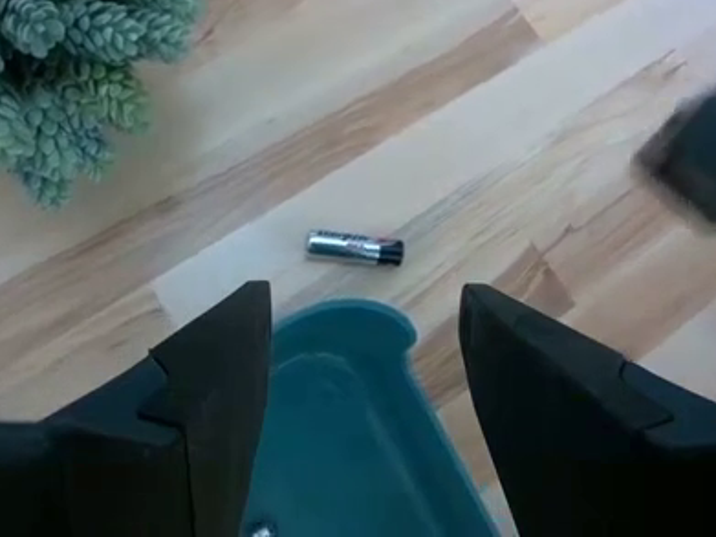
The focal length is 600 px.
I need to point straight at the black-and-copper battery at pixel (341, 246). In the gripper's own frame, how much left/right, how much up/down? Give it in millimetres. 4 millimetres to the right; 65 millimetres down.
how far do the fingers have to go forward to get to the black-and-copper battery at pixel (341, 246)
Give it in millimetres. 186 millimetres.
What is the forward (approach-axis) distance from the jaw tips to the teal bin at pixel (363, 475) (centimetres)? 12.9 centimetres.
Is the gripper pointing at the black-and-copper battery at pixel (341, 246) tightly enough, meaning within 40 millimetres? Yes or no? No.
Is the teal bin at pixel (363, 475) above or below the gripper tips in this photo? Below.
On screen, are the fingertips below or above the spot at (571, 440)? Above.
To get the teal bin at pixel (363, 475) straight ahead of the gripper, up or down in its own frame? Down.
